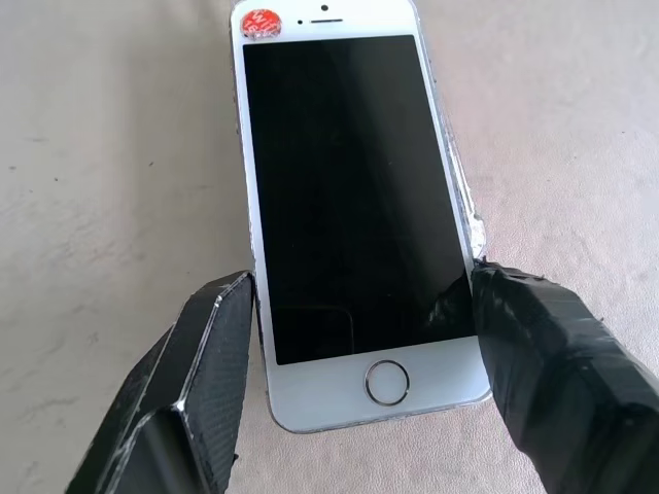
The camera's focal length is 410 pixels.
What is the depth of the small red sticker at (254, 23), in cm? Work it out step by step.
Physical size: about 1.1 cm
Edge pixels: (241, 23), (280, 23)
Size in pixels = 280 - 241 = 39 px
Distance = focal length * physical size / size in pixels = 410 * 1.1 / 39 = 11.6 cm
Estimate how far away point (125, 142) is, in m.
0.124
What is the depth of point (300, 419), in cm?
9.2
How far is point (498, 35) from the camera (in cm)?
14.0
